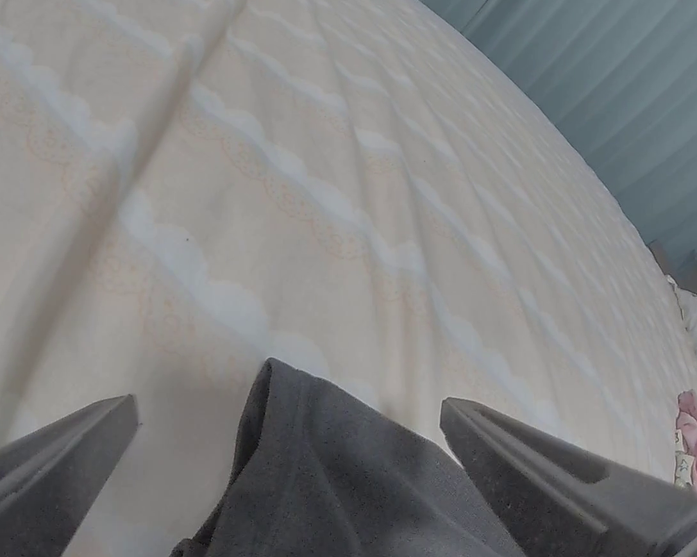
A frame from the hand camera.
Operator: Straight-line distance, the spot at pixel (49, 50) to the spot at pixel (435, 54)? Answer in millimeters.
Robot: Approx. 526 mm.
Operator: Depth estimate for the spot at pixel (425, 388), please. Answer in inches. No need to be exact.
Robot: Approx. 6 in.
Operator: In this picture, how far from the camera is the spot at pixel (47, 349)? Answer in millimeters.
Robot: Approx. 69 mm.
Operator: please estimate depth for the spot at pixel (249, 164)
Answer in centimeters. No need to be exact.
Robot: Approx. 14 cm.
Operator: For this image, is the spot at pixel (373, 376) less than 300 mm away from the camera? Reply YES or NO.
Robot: YES.
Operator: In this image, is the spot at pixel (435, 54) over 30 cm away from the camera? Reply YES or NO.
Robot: YES.
